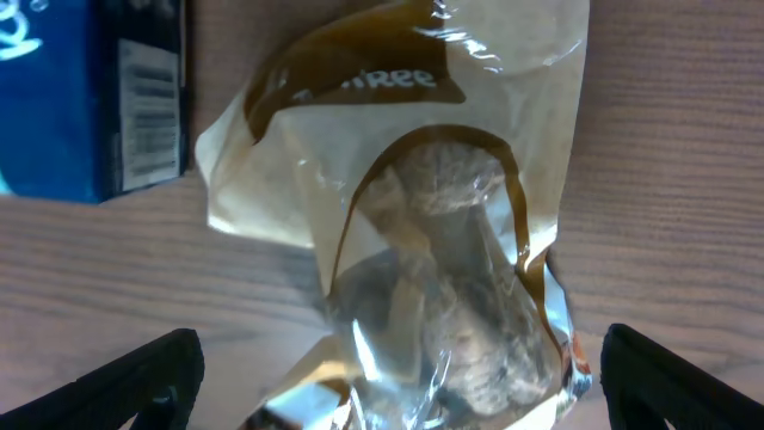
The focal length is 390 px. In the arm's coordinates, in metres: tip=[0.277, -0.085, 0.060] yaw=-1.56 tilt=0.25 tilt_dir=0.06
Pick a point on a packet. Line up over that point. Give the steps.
Packet: pixel (442, 239)
Spot straight below the gripper: (382, 337)
Gap right in the image ≈ 0.017 m
Gap up in the image ≈ 0.022 m
Image right, in the arm's axes = (cos(yaw), sin(yaw)) = (cos(-1.56), sin(-1.56)) = (0.011, -1.000)
Image up, in the arm's axes = (-sin(yaw), cos(yaw)) = (1.000, 0.011)
Move = gap right * image right + gap up * image up = 0.017 * (0.011, -1.000) + 0.022 * (1.000, 0.011) = (0.022, -0.017) m
New position = tip + move = (0.277, -0.085) + (0.022, -0.017) = (0.299, -0.102) m
Distance to move = sqrt(0.022^2 + (-0.017)^2) = 0.028 m
Lined up before moving (within 0.02 m)? 0.028 >= 0.02, so no
